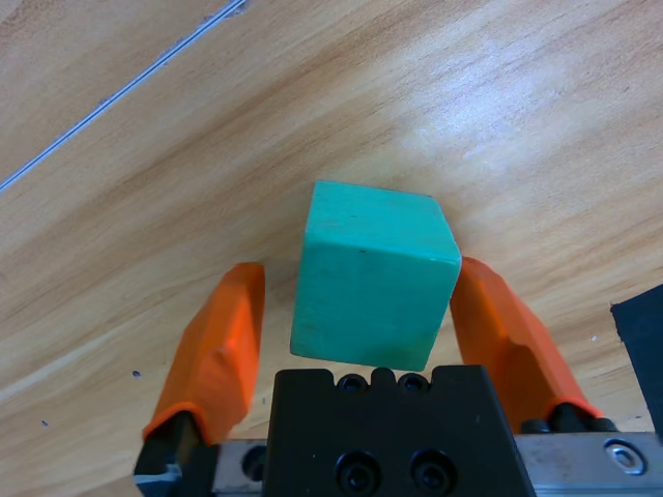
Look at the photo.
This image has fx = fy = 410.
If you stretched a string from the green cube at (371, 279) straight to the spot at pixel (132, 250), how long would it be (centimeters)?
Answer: About 9.6 cm.
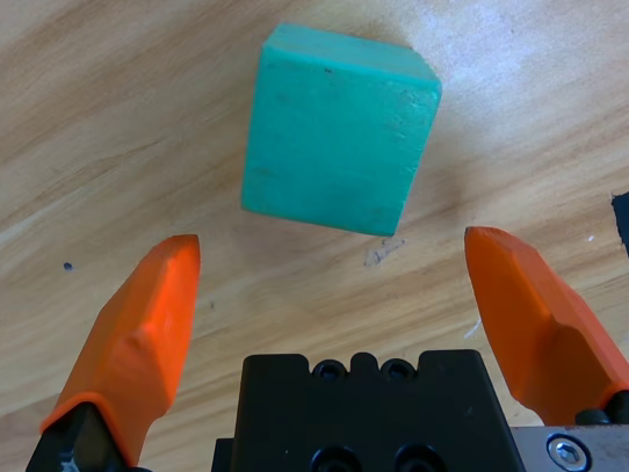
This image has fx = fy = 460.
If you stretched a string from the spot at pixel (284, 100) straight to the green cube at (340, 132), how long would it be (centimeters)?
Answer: About 1.4 cm.
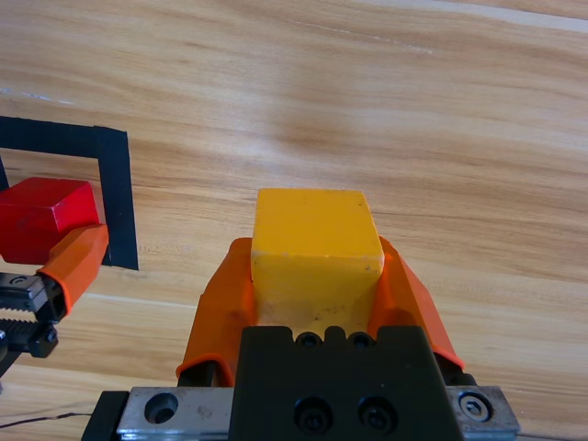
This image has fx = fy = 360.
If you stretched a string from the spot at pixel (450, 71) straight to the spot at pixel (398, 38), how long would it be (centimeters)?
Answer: About 3.4 cm.
